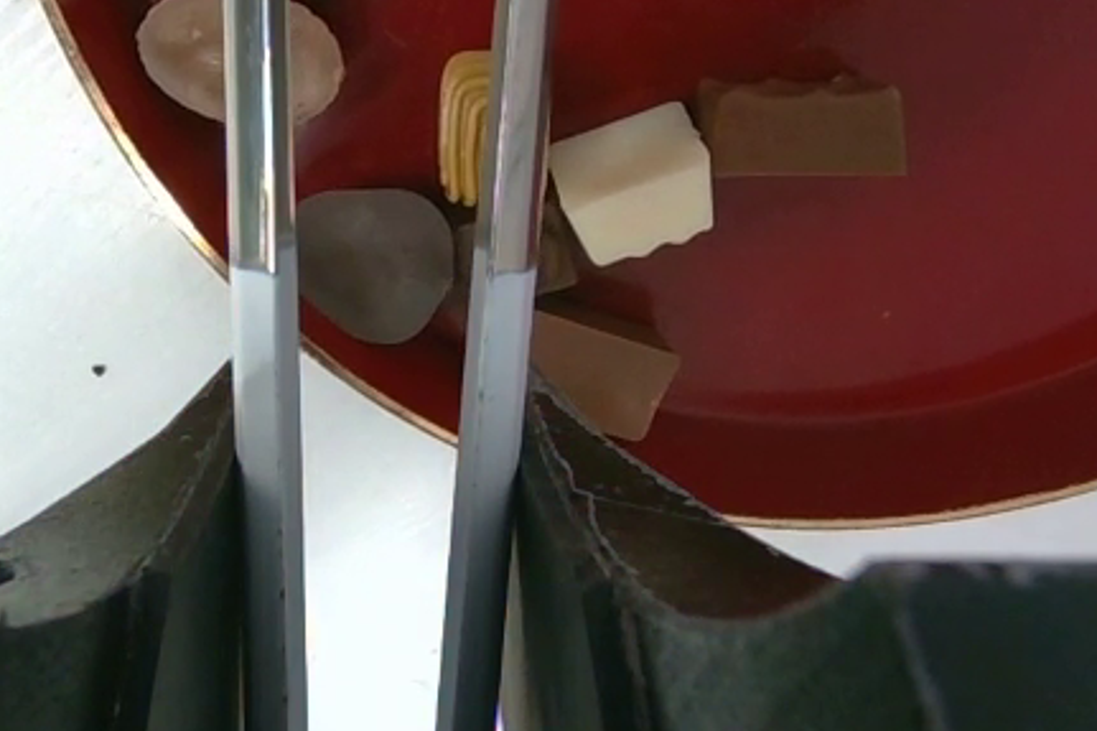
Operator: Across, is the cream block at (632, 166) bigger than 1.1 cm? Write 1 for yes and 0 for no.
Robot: 1
